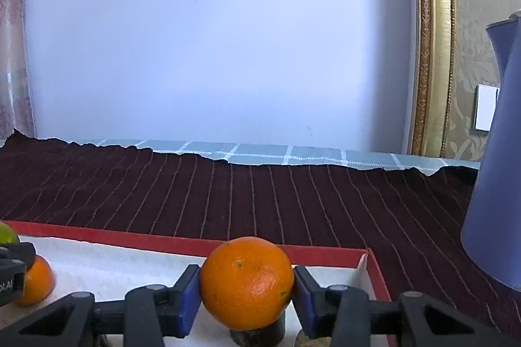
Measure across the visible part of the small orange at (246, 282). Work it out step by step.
True span ≈ 3.6 cm
Edge pixels: (241, 237), (252, 329)
Span in the image = √((252 − 241)² + (329 − 237)²) = 93 px
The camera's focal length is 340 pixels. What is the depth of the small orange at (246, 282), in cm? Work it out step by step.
Distance from the camera = focal length × true span / span in the image = 340 × 3.6 / 93 = 13.2 cm
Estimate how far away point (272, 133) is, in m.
0.823
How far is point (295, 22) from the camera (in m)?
0.703
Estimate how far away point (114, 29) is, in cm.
84.1
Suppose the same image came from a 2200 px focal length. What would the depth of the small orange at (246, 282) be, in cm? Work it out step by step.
Distance from the camera = focal length × true span / span in the image = 2200 × 3.6 / 93 = 85.2 cm
